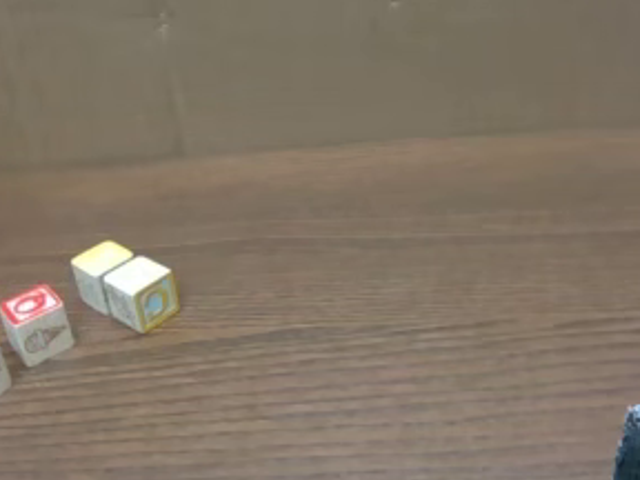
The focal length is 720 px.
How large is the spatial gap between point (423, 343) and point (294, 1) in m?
0.314

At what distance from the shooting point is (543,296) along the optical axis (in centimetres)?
41.8

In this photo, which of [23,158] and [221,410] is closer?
[221,410]

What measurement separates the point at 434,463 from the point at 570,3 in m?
0.393

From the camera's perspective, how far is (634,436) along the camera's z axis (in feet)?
0.316

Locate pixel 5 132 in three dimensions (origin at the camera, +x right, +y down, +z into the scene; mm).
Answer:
(-294, -100, 645)

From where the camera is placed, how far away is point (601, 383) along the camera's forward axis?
14.07 inches

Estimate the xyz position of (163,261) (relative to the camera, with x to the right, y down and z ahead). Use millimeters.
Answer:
(-108, 14, 491)

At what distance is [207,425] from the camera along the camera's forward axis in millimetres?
356

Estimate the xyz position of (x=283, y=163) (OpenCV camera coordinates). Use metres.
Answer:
(-0.032, -0.066, 0.609)

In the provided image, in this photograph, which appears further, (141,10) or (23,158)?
(23,158)

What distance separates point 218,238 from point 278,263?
0.189ft

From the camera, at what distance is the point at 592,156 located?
1.834 ft

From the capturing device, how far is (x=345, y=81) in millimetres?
603

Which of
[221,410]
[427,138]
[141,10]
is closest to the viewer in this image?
[221,410]

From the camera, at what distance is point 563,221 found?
484 mm

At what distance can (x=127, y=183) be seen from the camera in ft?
1.985

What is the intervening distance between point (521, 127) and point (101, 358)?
0.393m

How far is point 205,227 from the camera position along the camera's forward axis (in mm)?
526

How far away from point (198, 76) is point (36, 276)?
22.4 centimetres

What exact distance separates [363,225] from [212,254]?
10.6cm

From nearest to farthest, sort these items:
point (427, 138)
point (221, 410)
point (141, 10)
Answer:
point (221, 410) < point (141, 10) < point (427, 138)
